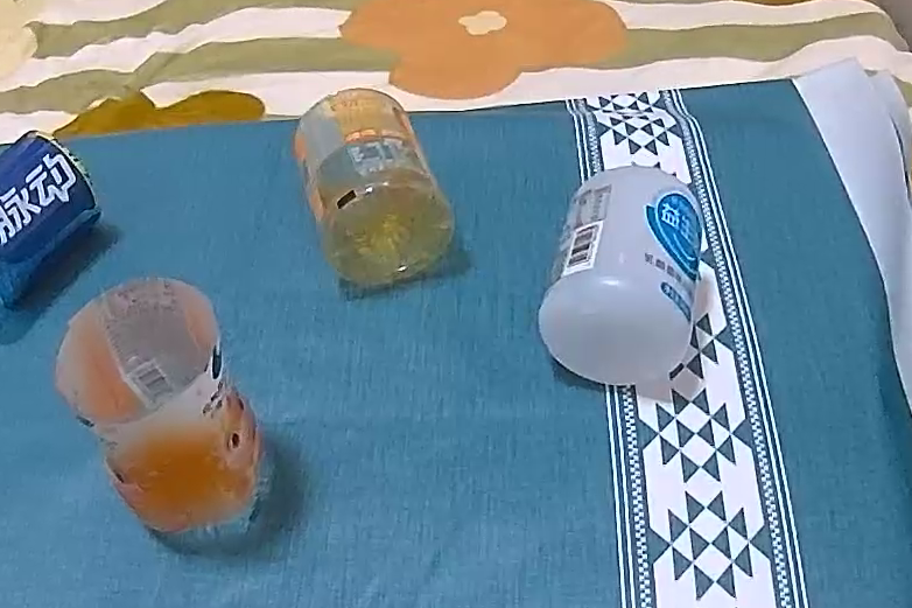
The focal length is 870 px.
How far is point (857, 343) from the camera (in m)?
0.361
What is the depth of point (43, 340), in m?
0.385
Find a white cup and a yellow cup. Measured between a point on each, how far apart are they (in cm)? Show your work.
White cup: at (625, 277), depth ≈ 31.2 cm
Yellow cup: at (374, 189), depth ≈ 34.7 cm
Difference in the image plane ≈ 10.5 cm
Depth difference = 34.7 - 31.2 = 3.5 cm
Straight-line distance = √(difference in the image plane² + depth difference²) = √(10.5² + 3.5²) = 11.1 cm
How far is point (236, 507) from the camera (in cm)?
31.3
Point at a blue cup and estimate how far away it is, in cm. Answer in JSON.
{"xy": [13, 230], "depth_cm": 36.5}
